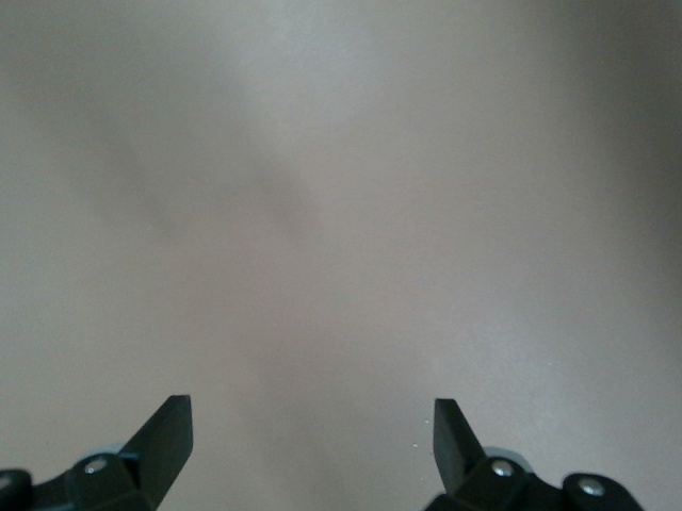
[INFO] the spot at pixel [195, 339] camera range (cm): 33.9
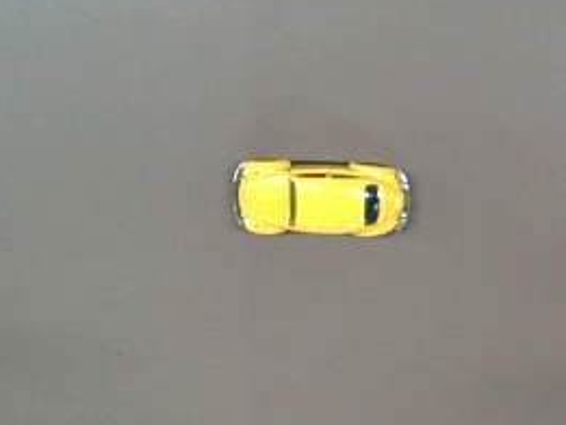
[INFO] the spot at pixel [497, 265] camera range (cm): 55.1
